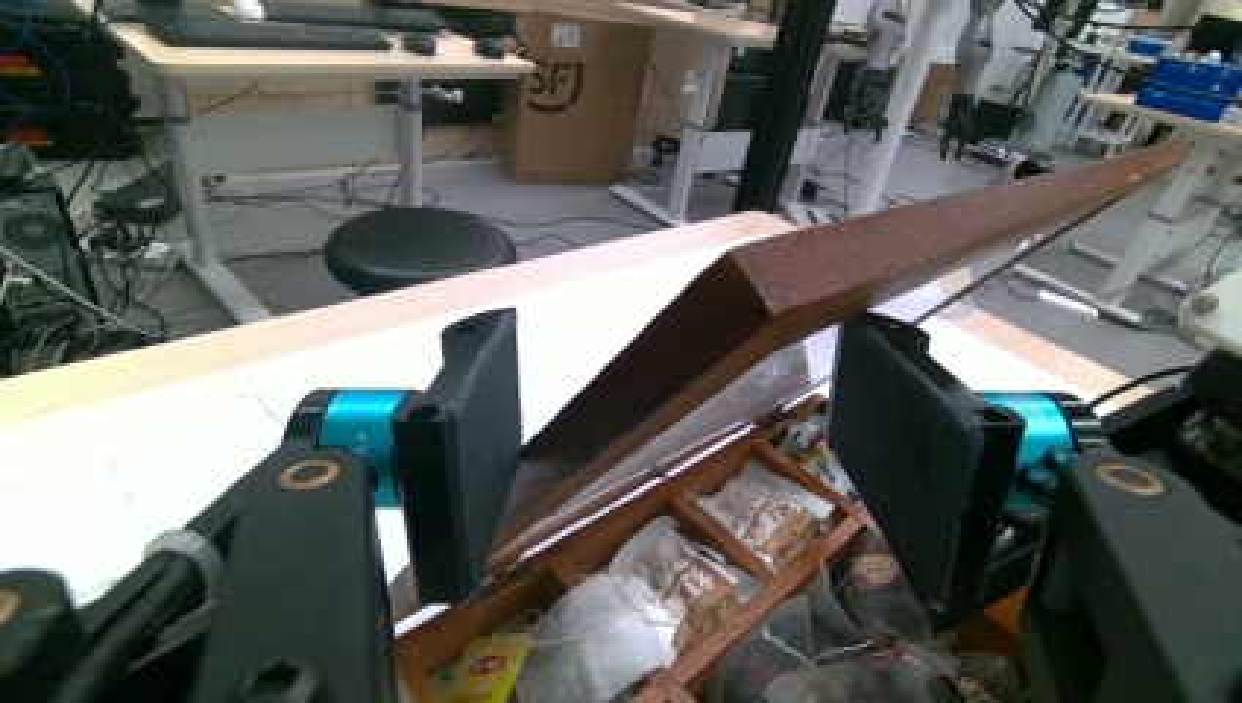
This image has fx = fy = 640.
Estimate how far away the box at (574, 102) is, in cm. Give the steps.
Real size ≈ 55.7 cm
Endpoints: (504, 91), (637, 113)
Apparent size = √((637 - 504)² + (113 - 91)²) = 135 px
Distance from the camera = focal length · real size / apparent size = 640 · 55.7 / 135 = 264.1 cm
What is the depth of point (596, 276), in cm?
56.9
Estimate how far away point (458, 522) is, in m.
0.080
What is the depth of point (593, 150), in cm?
271.9
